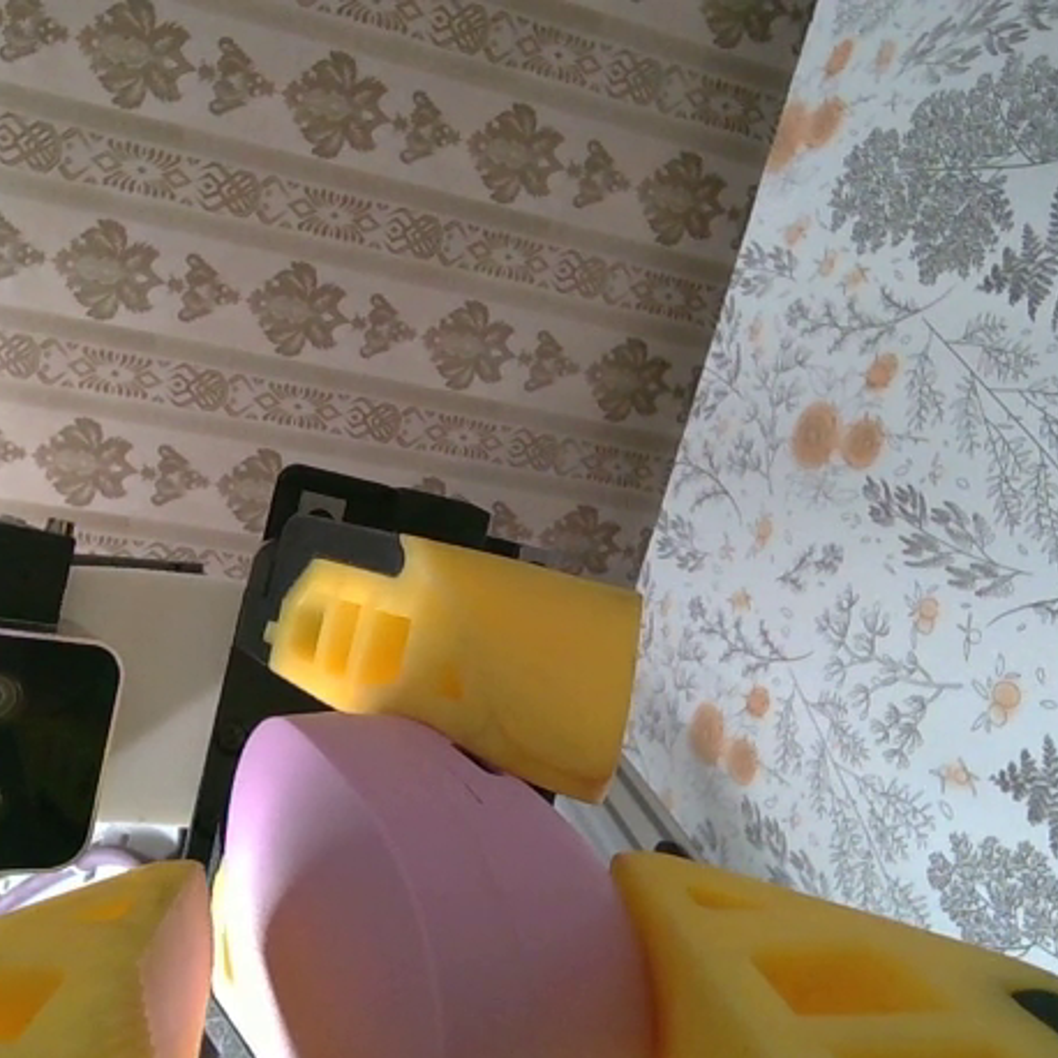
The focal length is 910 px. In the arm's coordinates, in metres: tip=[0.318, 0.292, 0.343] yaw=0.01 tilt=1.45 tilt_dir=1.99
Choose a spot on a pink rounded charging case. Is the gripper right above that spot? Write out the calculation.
Pink rounded charging case: at (428, 952)
Spot straight below the gripper: (408, 897)
Error right in the image ≈ 0.016 m
Error up in the image ≈ -0.010 m
Image right, in the arm's axes = (cos(yaw), sin(yaw)) = (cos(0.01), sin(0.01)) = (1.000, 0.010)
Image up, in the arm's axes = (-sin(yaw), cos(yaw)) = (-0.010, 1.000)
Move = error right * image right + error up * image up = 0.016 * (1.000, 0.010) + (-0.010) * (-0.010, 1.000) = (0.016, -0.010) m
Goal = tip + move = (0.318, 0.292) + (0.016, -0.010) = (0.334, 0.282) m
Length of the move = sqrt(0.016^2 + (-0.010)^2) = 0.019 m
Lined up (within 0.02 m)? 0.019 < 0.02, so yes
